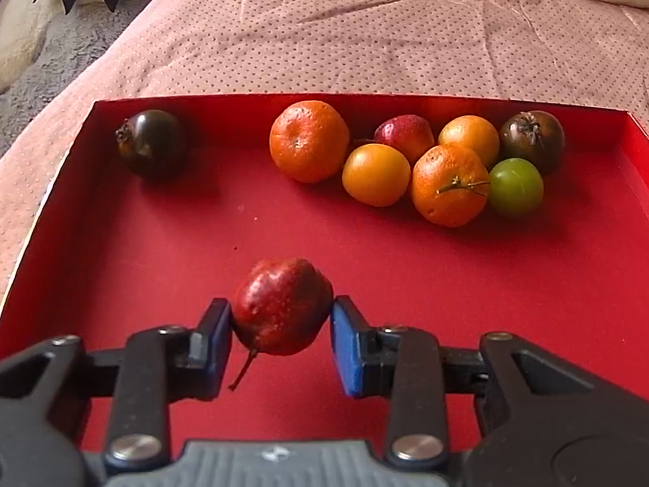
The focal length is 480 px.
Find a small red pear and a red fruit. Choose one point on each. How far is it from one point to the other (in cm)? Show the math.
Small red pear: pixel (282, 305), depth ≈ 13.7 cm
Red fruit: pixel (404, 131), depth ≈ 24.1 cm
Offset in the image plane ≈ 9.0 cm
Depth offset = 24.1 - 13.7 = 10.4 cm
Total distance = √(offset in the image plane² + depth offset²) = √(9.0² + 10.4²) = 13.8 cm
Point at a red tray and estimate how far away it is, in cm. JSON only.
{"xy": [595, 299], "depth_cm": 19.6}
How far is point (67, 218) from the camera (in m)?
0.221
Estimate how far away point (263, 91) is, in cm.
30.3
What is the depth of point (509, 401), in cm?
6.6
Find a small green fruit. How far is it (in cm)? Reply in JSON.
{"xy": [517, 187], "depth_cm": 21.5}
